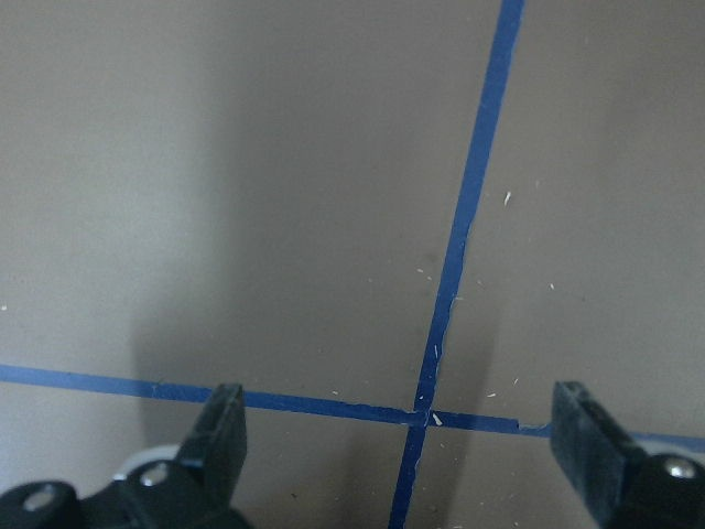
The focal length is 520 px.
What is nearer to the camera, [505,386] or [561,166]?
[561,166]

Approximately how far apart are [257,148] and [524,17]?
0.13 meters

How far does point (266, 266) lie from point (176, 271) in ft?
0.14

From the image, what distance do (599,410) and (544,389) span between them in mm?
160

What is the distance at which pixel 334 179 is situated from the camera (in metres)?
0.24

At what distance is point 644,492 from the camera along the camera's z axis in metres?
0.09

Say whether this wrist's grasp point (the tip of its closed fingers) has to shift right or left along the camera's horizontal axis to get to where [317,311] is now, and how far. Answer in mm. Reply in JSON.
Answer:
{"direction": "left", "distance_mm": 33}

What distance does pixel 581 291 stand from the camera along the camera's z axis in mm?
257

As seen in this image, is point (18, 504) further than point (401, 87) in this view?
No

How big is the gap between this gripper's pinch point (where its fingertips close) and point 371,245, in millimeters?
100

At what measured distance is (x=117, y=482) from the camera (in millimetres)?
97

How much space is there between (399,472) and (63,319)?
19.5 cm

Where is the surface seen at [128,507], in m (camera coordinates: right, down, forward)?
(-0.040, 0.042, 0.089)

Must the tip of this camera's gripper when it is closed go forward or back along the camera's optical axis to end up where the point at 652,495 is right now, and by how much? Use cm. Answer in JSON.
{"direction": "back", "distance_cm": 7.2}

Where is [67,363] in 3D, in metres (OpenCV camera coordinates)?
(-0.151, 0.051, 0.265)

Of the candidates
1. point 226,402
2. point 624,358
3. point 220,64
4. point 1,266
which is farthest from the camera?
point 624,358

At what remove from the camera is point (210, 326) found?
260mm

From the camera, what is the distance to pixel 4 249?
245 millimetres

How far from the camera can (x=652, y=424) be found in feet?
0.93

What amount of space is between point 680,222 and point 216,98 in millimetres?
223

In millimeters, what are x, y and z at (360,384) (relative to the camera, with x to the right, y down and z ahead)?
(0, 64, 271)

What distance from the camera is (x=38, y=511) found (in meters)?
0.09

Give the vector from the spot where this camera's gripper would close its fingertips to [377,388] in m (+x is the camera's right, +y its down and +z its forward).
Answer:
(-0.003, 0.028, 0.113)

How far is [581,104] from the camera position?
0.747 ft

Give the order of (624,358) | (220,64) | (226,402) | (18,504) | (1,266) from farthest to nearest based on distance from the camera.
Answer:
1. (624,358)
2. (1,266)
3. (220,64)
4. (226,402)
5. (18,504)

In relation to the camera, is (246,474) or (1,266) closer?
(1,266)

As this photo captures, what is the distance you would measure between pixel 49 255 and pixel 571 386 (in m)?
0.24
